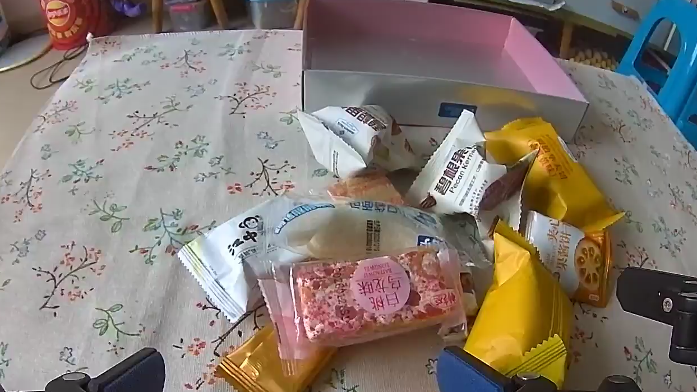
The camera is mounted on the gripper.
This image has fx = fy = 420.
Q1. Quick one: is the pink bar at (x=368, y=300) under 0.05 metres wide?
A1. yes

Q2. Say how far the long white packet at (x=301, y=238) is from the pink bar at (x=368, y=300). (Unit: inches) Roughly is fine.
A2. 2 inches

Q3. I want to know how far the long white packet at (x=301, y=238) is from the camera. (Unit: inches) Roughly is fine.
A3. 8 inches

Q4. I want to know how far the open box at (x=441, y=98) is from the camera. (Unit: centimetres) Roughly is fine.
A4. 30 centimetres

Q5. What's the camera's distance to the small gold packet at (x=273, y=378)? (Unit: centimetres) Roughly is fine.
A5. 20 centimetres

